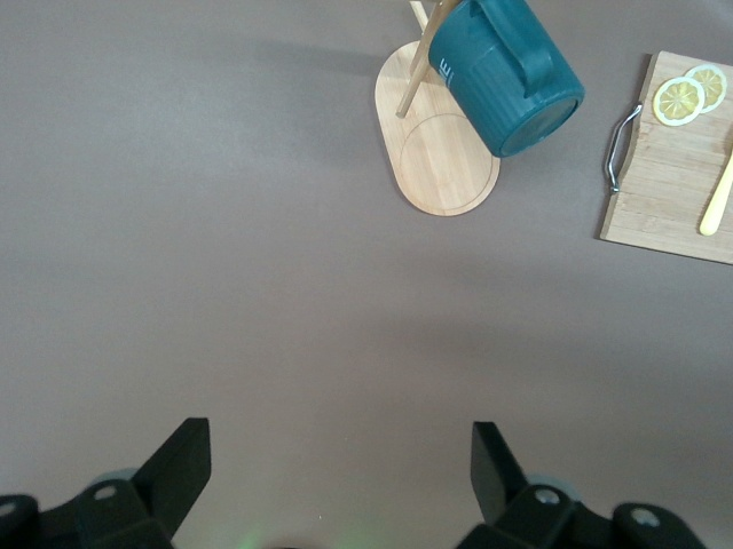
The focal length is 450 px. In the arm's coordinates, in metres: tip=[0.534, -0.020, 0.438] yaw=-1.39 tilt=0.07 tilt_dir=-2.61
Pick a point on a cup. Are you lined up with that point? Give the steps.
Cup: pixel (510, 73)
Where the gripper would land: (354, 273)
Error right in the picture: about 0.114 m
Error up in the picture: about 0.177 m
Picture right, in the arm's axes = (cos(yaw), sin(yaw)) = (cos(-1.39), sin(-1.39)) = (0.180, -0.984)
Picture up, in the arm's axes = (-sin(yaw), cos(yaw)) = (0.984, 0.180)
Move = error right * picture right + error up * picture up = 0.114 * (0.180, -0.984) + 0.177 * (0.984, 0.180) = (0.195, -0.080) m
Target = tip + move = (0.534, -0.020) + (0.195, -0.080) = (0.729, -0.100) m
Distance to move = sqrt(0.195^2 + (-0.080)^2) = 0.211 m
Lined up (within 0.02 m)? 0.211 >= 0.02, so no
